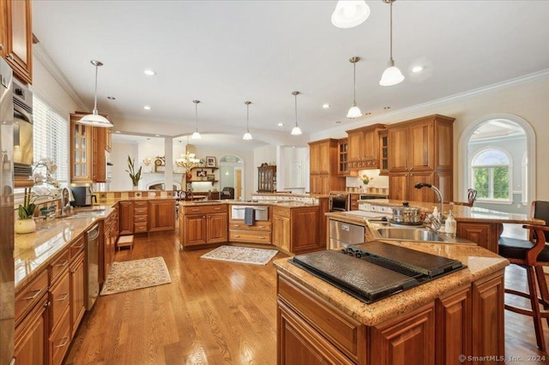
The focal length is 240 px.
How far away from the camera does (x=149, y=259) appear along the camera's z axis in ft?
13.5

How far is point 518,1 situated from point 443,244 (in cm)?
223

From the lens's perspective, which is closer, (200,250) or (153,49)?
(153,49)

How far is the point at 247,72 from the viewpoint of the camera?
343 cm

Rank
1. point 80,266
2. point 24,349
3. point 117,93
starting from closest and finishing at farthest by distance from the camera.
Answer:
point 24,349 < point 80,266 < point 117,93

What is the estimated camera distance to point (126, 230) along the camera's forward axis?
18.2 feet

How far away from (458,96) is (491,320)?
4332 millimetres

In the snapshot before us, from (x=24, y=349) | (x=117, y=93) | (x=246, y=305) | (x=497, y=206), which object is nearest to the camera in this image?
(x=24, y=349)

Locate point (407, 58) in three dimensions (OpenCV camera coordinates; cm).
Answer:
(167, -156, 307)

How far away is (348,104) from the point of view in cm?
487

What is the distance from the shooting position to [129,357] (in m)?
1.84

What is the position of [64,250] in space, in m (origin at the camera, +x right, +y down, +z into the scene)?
(-1.42, 0.46, 1.65)

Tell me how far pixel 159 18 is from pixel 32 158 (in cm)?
165

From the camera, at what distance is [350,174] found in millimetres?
6383

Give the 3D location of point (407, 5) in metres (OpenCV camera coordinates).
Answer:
(1.16, -1.53, 2.12)

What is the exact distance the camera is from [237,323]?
2287mm

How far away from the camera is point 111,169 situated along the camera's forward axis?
28.3 feet

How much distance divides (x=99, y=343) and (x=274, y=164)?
28.0ft

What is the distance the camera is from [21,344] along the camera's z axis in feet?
3.64

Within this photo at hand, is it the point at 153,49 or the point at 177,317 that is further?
the point at 153,49

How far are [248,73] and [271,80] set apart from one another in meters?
0.41

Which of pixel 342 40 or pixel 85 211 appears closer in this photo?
pixel 342 40

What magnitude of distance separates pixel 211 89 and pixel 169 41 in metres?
1.40
